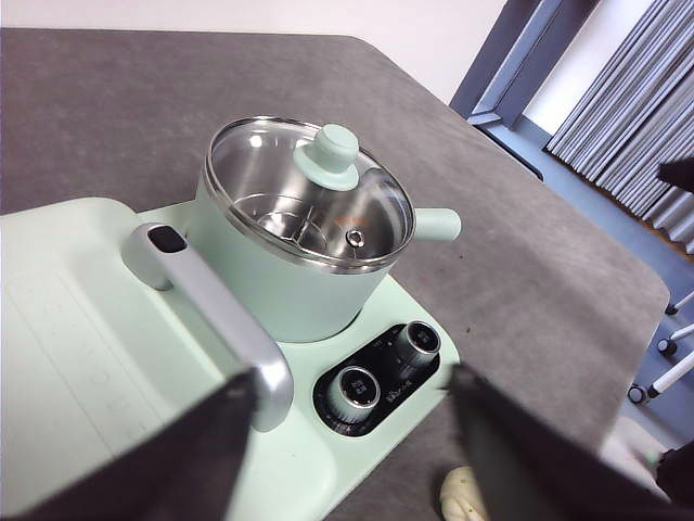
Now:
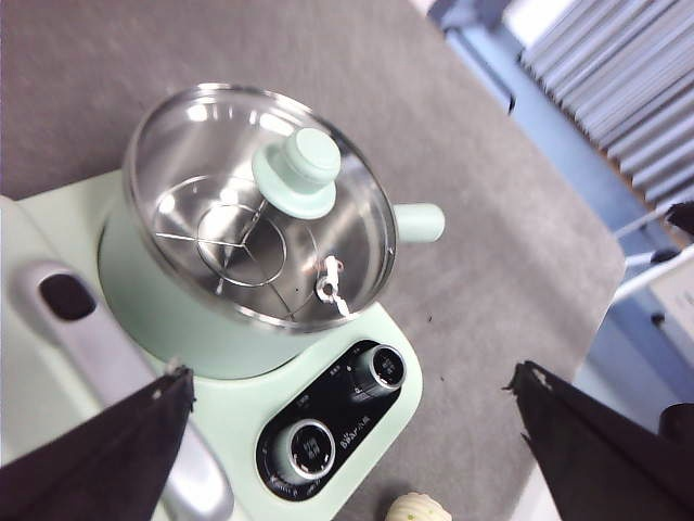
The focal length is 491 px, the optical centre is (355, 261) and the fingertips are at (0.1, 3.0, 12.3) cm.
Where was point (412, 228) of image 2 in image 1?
[430, 227]
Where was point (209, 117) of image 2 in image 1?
[263, 145]
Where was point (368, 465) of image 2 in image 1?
[413, 418]
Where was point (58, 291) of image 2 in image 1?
[160, 236]
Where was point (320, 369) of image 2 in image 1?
[364, 342]
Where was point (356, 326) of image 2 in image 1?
[392, 309]
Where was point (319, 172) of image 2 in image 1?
[342, 149]
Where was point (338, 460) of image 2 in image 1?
[385, 410]
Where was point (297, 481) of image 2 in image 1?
[350, 419]
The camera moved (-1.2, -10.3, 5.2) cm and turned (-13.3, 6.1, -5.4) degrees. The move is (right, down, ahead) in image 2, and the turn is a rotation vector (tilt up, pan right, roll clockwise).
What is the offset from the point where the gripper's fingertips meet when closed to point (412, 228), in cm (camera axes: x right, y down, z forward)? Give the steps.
Match in image 1: (430, 227)
Lens distortion: small
Without the rotation = (430, 227) rotated by (13.3, -6.1, 5.4) degrees = (388, 115)
Shift in y = 115 - 228 = -113 px
Pixels from centre = 115 - 261 = -146 px
Depth = (focal length * move down - pixels from centre * move ahead) / shift = (491 * (-10.3) - (-146) * 5.2) / (-113) = (-5057.3 - (-759.2)) / (-113) = -4298.1 / (-113) = 38.0 cm
Right of the camera = (x - centre x) * depth / focal length = (412 - 355) * 38.0 / 491 = 4.4 cm
Down from the camera = (y - centre y) * depth / focal length = (228 - 261) * 38.0 / 491 = -2.6 cm
Offset = (right, down, depth) - fingertips = (4.4, -2.6, 38.0) - (0.1, 3.0, 12.3) = (4.3, -5.6, 25.7) cm
Would the fingertips close on that exact spot? no
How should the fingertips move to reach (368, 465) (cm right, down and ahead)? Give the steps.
Match in image 1: (413, 418)
Lens distortion: small
Without the rotation = (413, 418) rotated by (13.3, -6.1, 5.4) degrees = (350, 301)
Shift in y = 301 - 465 = -164 px
Pixels from centre = 301 - 261 = 40 px
Depth = (focal length * move down - pixels from centre * move ahead) / shift = (491 * (-10.3) - 40 * 5.2) / (-164) = (-5057.3 - 208) / (-164) = -5265.3 / (-164) = 32.1 cm
Right of the camera = (x - centre x) * depth / focal length = (368 - 355) * 32.1 / 491 = 0.8 cm
Down from the camera = (y - centre y) * depth / focal length = (465 - 261) * 32.1 / 491 = 13.3 cm
Offset = (right, down, depth) - fingertips = (0.8, 13.3, 32.1) - (0.1, 3.0, 12.3) = (0.7, 10.3, 19.8) cm
Would the fingertips close on that exact spot? no
